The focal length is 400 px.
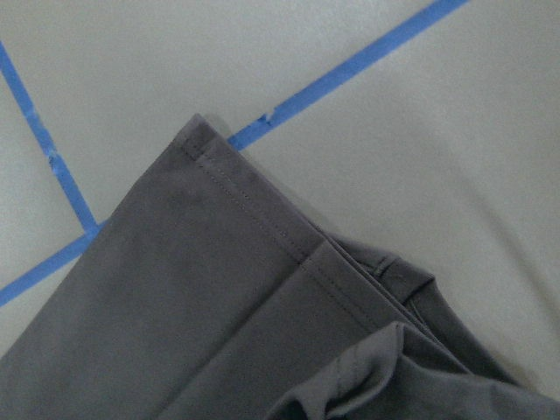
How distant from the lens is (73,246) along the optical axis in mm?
259

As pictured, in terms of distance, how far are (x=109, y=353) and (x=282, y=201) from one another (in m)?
0.14

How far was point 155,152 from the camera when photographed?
0.25 meters

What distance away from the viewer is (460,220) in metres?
0.21

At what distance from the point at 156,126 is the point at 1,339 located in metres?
0.18

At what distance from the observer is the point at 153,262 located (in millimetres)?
242

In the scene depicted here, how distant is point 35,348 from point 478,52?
1.041 ft

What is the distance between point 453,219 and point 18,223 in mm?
270

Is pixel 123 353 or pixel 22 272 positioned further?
pixel 22 272

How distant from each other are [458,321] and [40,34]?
0.31 meters

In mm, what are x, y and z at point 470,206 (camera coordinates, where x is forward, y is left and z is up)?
(208, -97, 1)

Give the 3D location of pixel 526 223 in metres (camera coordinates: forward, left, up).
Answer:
(0.204, -0.124, -0.007)

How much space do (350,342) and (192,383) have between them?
96mm

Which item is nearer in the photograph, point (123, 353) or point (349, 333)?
point (349, 333)

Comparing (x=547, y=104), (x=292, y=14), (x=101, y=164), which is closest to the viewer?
(x=547, y=104)

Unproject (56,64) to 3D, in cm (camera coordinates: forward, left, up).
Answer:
(26.1, 14.5, 9.4)

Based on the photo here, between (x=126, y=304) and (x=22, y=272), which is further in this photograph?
(x=22, y=272)

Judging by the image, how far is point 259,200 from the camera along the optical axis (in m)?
0.23

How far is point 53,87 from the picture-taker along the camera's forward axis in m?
0.26

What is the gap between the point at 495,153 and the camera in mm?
207

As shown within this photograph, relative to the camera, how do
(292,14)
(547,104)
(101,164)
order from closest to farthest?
(547,104) → (292,14) → (101,164)

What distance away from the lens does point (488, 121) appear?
0.21 meters

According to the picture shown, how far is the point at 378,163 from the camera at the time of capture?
217 millimetres
